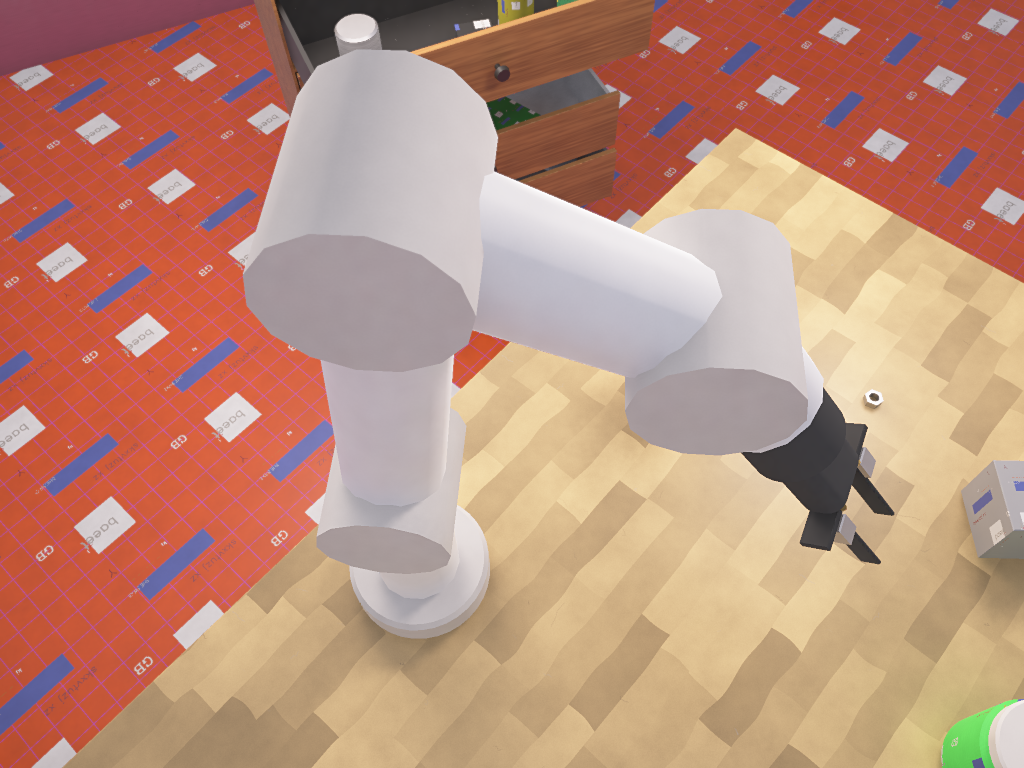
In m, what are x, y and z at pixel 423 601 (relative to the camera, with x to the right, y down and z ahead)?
(-0.076, 0.187, 0.736)

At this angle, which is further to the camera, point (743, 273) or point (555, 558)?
point (555, 558)

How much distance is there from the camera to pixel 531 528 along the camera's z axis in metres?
0.806

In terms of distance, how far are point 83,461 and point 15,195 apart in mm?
862

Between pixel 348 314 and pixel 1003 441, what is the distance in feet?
2.445

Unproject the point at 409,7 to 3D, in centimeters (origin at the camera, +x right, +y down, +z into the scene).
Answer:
(-19.6, -71.8, 163.2)

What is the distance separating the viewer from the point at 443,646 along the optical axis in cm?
75.1

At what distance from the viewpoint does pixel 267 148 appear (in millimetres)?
2308

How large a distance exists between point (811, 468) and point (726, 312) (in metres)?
0.145

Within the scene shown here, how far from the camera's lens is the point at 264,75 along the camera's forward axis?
2.461 m

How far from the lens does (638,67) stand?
2.449 metres

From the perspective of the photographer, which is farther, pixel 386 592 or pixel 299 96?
pixel 386 592

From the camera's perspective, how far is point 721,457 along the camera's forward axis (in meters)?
0.841

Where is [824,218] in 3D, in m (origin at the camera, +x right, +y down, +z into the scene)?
(0.364, -0.193, 0.997)

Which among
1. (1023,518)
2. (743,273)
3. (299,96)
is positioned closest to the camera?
(299,96)

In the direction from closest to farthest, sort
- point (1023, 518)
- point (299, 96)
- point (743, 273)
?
1. point (299, 96)
2. point (743, 273)
3. point (1023, 518)

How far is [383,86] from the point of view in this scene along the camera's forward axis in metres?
0.349

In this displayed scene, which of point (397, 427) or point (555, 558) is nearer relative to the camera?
point (397, 427)

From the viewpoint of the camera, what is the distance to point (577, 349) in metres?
0.413

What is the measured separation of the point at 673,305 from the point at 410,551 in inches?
10.88

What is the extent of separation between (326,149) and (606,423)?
57.1 centimetres

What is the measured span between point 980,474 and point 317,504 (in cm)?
130.0

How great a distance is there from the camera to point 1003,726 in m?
0.620
